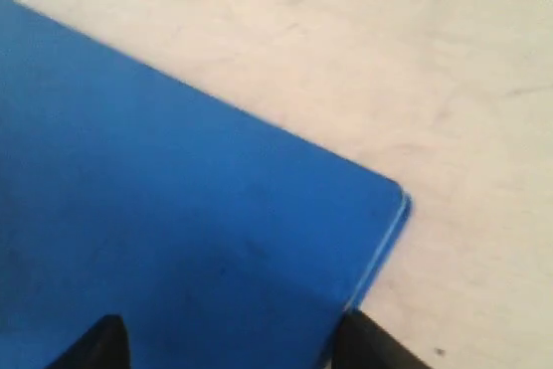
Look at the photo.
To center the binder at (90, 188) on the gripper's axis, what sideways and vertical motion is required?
Left 4.1 cm, up 3.0 cm
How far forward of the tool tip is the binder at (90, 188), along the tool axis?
About 3.6 cm
